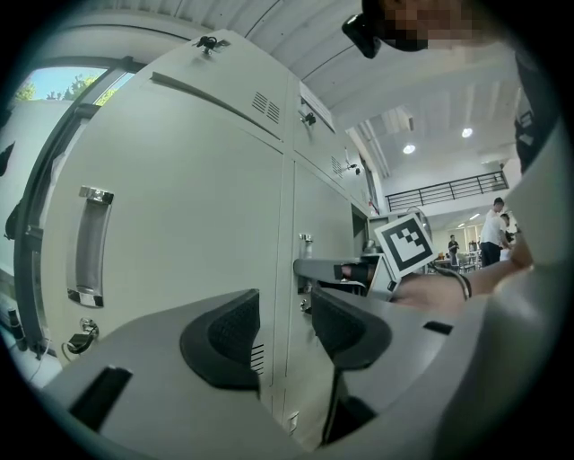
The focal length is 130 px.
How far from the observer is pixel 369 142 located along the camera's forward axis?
399.9 centimetres

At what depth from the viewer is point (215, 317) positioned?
51mm

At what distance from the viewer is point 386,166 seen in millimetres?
4977

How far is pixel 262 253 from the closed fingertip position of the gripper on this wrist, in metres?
0.082

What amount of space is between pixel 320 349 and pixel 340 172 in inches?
20.25

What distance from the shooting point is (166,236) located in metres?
0.106

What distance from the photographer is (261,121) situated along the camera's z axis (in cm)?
21.3

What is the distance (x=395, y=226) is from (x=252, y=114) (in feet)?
0.935

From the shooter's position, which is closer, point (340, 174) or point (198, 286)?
point (198, 286)

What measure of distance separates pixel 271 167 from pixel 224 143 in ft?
0.270

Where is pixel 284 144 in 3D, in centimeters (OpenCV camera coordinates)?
(-0.1, -16.5, 24.9)

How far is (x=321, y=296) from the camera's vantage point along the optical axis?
0.279 feet

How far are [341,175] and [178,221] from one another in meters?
0.469

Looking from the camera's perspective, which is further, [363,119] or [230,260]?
[363,119]

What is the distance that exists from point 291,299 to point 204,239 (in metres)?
0.157

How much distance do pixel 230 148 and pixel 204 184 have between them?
0.068 m

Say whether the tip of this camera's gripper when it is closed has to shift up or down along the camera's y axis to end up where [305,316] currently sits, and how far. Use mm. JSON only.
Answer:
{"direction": "down", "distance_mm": 112}

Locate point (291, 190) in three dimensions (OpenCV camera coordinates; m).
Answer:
(0.012, -0.065, 0.241)

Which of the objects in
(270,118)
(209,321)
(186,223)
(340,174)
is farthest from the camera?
(340,174)

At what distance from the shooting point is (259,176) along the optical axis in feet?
0.641

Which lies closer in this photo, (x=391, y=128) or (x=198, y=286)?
(x=198, y=286)

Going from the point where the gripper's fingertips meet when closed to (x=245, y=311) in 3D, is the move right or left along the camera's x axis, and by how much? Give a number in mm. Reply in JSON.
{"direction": "left", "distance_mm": 33}

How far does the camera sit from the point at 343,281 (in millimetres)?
159

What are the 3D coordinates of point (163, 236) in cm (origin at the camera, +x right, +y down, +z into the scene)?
(-11.7, 1.0, 10.5)

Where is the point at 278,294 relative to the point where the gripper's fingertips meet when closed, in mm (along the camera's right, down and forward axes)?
(-18, 48, 78)

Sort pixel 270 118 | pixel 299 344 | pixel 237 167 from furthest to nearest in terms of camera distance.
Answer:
1. pixel 270 118
2. pixel 299 344
3. pixel 237 167

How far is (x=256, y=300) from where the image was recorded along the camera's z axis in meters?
0.087
